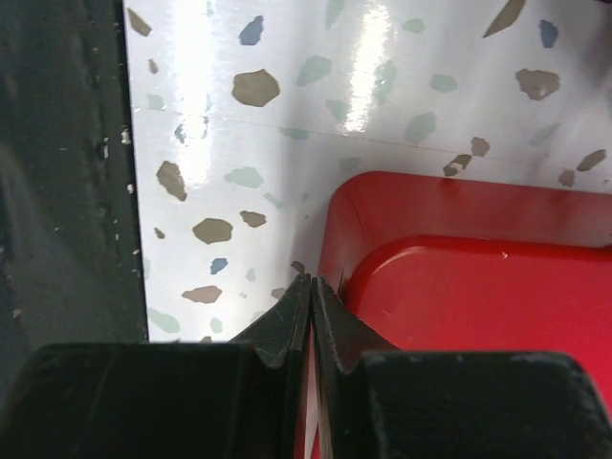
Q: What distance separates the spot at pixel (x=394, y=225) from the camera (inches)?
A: 5.0
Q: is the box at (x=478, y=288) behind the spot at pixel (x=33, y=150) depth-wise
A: No
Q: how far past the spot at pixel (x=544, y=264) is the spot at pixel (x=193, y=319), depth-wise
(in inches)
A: 3.6
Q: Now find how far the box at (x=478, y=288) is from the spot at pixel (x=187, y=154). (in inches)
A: 5.0
